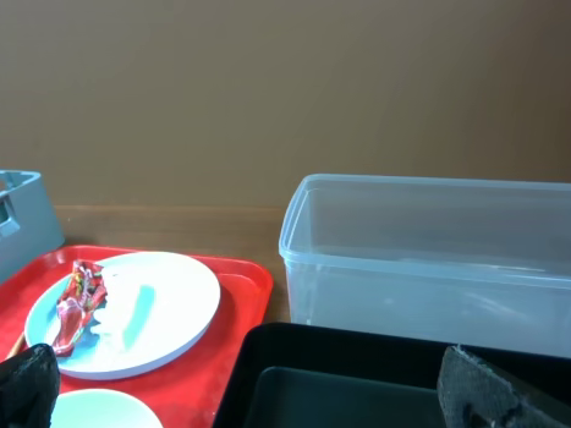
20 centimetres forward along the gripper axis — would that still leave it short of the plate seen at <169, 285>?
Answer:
Yes.
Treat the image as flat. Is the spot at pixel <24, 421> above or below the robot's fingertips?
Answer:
In the image, the spot at pixel <24, 421> is below the robot's fingertips.
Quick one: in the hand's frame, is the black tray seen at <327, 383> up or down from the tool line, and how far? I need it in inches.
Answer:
It's 7.0 inches down in the gripper's frame.
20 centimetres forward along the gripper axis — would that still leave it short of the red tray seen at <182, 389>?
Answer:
No.
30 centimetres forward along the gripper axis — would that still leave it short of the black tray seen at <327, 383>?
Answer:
No.
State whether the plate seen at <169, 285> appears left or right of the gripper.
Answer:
Should be left.
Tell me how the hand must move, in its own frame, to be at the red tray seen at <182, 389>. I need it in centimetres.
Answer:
Move the gripper 5.3 centimetres left, 18.4 centimetres down and 15.9 centimetres forward.
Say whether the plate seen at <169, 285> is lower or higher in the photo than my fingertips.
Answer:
In the photo, the plate seen at <169, 285> appears higher than the fingertips.
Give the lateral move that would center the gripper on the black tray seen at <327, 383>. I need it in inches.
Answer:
Something like 2.4 inches right.
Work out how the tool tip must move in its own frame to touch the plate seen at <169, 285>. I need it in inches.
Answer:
Measured from the fingertips in gripper coordinates, the plate seen at <169, 285> lies 3.5 inches left, 6.9 inches down and 11.5 inches forward.
